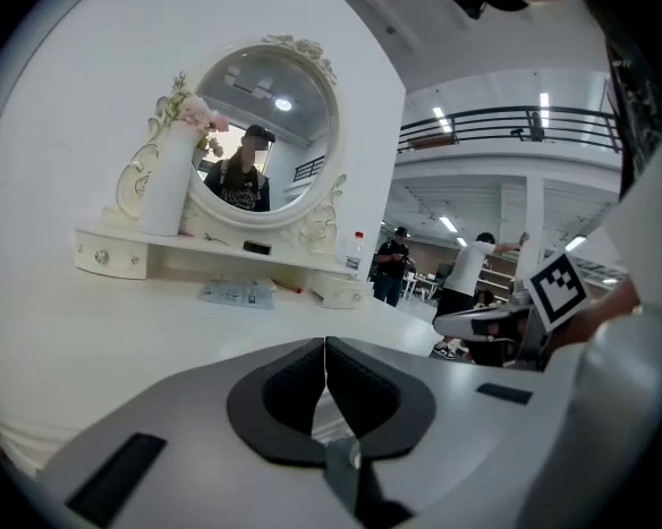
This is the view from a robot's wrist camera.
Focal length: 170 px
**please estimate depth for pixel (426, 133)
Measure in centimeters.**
About 249.8 cm

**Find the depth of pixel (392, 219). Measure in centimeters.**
About 472.1 cm

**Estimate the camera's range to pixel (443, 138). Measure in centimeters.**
About 229.9 cm

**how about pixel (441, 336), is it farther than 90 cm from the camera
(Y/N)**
N

